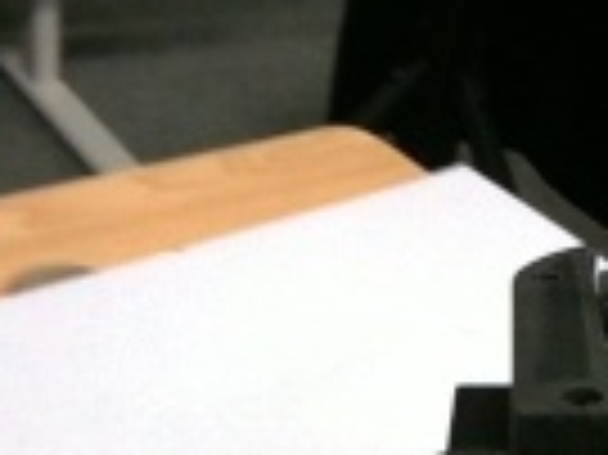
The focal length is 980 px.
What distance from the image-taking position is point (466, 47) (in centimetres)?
149.5

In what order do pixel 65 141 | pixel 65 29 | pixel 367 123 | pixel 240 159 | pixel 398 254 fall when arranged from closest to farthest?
pixel 398 254, pixel 240 159, pixel 367 123, pixel 65 141, pixel 65 29

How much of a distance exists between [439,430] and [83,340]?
0.151 metres

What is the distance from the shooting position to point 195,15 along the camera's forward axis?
7.320 ft

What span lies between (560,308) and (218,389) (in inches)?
12.95

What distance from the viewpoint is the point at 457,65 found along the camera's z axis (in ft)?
4.937

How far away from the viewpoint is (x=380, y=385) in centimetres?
42.6

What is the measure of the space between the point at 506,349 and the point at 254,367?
4.68 inches

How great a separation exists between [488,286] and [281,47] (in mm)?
1718

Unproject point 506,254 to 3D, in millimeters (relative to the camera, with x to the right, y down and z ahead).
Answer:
(111, 14, 528)

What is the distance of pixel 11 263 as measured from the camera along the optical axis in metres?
0.495

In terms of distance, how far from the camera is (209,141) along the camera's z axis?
1793 millimetres

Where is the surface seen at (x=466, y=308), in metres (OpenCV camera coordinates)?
(0.080, 0.040, 0.480)

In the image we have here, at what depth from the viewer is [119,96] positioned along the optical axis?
6.157ft

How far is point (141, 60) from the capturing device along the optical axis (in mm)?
2002

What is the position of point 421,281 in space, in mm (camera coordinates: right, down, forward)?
(60, 27, 495)

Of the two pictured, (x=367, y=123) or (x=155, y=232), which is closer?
(x=155, y=232)

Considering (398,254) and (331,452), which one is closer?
(331,452)

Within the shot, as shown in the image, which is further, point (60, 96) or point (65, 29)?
point (65, 29)

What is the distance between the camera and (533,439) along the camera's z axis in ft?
0.252

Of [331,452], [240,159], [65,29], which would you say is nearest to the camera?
[331,452]

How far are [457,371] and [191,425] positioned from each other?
0.121 meters

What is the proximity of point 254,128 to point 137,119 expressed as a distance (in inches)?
7.86
